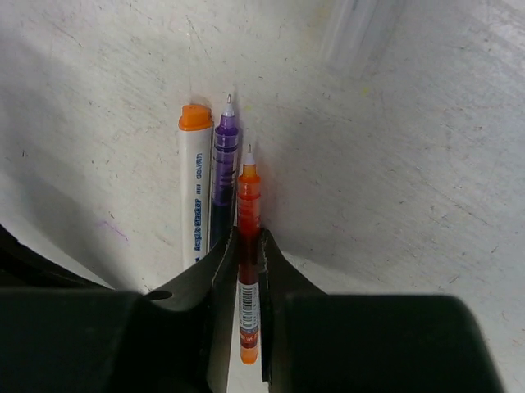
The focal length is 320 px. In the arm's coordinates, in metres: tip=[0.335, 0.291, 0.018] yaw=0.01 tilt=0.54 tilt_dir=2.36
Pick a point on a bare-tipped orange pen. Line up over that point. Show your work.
Bare-tipped orange pen: pixel (249, 192)
Where the gripper would land: (249, 237)
Error right in the image ≈ 0.004 m
Error up in the image ≈ 0.027 m
Image right, in the arm's axes = (cos(yaw), sin(yaw)) = (cos(0.01), sin(0.01)) = (1.000, 0.010)
Image up, in the arm's axes = (-sin(yaw), cos(yaw)) = (-0.010, 1.000)
Move = error right × image right + error up × image up = 0.004 × (1.000, 0.010) + 0.027 × (-0.010, 1.000) = (0.004, 0.027) m
Goal = tip + move = (0.335, 0.291) + (0.004, 0.027) = (0.339, 0.318) m
Length of the move = √(0.004² + 0.027²) = 0.027 m
Lined up before the move (within 0.02 m)? 0.027 ≥ 0.02, so no
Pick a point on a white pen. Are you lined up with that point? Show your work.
White pen: pixel (195, 205)
Where the gripper would land: (249, 237)
Error right in the image ≈ -0.023 m
Error up in the image ≈ 0.015 m
Image right, in the arm's axes = (cos(yaw), sin(yaw)) = (cos(0.01), sin(0.01)) = (1.000, 0.010)
Image up, in the arm's axes = (-sin(yaw), cos(yaw)) = (-0.010, 1.000)
Move = error right × image right + error up × image up = -0.023 × (1.000, 0.010) + 0.015 × (-0.010, 1.000) = (-0.023, 0.015) m
Goal = tip + move = (0.335, 0.291) + (-0.023, 0.015) = (0.312, 0.306) m
Length of the move = √((-0.023)² + 0.015²) = 0.027 m
Lined up (within 0.02 m)? 0.027 ≥ 0.02, so no
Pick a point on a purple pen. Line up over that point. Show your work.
Purple pen: pixel (223, 164)
Where the gripper would land: (249, 237)
Error right in the image ≈ -0.007 m
Error up in the image ≈ 0.038 m
Image right, in the arm's axes = (cos(yaw), sin(yaw)) = (cos(0.01), sin(0.01)) = (1.000, 0.010)
Image up, in the arm's axes = (-sin(yaw), cos(yaw)) = (-0.010, 1.000)
Move = error right × image right + error up × image up = -0.007 × (1.000, 0.010) + 0.038 × (-0.010, 1.000) = (-0.007, 0.038) m
Goal = tip + move = (0.335, 0.291) + (-0.007, 0.038) = (0.328, 0.329) m
Length of the move = √((-0.007)² + 0.038²) = 0.039 m
Lined up before the move (within 0.02 m)? 0.039 ≥ 0.02, so no
